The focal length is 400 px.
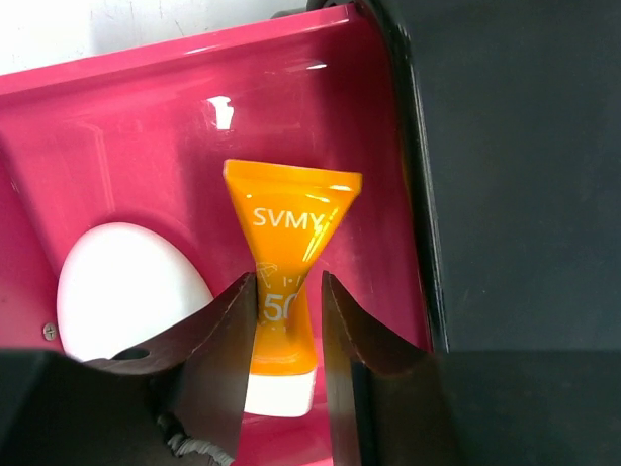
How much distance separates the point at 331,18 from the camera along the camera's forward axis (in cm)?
11.6

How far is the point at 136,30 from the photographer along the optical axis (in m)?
0.23

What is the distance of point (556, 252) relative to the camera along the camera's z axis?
5.35 inches

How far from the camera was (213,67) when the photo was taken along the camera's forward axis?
132mm

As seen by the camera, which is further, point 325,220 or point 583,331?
point 583,331

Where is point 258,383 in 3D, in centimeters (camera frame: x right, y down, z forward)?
(-1.9, 5.5, 14.3)

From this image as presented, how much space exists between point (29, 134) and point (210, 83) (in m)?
0.07

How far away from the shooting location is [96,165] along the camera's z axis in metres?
0.14

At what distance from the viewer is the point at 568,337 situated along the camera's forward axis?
149mm

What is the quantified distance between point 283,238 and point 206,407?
0.06 metres

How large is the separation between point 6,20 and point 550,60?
0.26 meters

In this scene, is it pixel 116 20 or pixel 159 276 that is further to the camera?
pixel 116 20

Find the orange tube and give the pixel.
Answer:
(290,224)

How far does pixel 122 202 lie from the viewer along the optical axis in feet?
0.49

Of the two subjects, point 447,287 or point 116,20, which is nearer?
point 447,287

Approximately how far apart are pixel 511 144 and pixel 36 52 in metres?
0.24

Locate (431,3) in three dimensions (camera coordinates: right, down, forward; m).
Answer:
(0.032, -0.062, 0.106)

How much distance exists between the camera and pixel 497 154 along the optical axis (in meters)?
0.12
